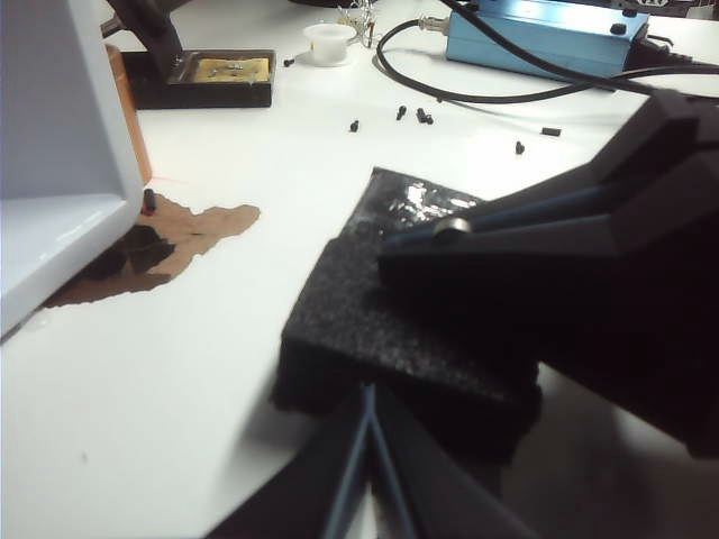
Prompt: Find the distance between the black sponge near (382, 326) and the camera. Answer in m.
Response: 0.131 m or so.

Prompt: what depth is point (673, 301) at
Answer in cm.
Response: Depth: 9.2 cm.

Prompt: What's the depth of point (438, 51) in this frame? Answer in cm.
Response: Somewhere near 44.1 cm.

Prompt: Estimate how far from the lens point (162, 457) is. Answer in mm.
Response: I'd say 152 mm.

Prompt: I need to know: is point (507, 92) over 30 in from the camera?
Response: no

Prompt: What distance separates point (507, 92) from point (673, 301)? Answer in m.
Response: They're about 0.316 m apart.

